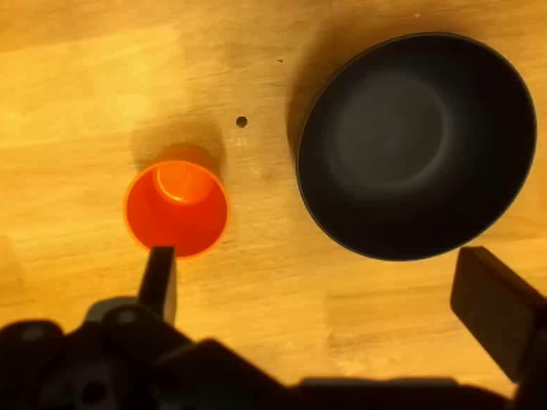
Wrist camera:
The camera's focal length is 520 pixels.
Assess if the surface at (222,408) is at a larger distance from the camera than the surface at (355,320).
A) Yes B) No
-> B)
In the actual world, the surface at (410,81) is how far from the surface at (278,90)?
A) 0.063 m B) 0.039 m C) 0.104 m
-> C)
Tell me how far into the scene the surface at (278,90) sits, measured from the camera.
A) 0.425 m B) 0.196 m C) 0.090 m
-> A)
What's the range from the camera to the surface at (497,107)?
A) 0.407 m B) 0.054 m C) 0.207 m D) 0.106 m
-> A)
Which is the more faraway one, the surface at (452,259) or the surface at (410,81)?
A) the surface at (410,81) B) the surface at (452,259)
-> B)
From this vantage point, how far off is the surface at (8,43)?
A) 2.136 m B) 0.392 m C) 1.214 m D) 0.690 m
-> B)
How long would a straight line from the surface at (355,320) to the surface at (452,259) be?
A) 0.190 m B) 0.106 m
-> B)
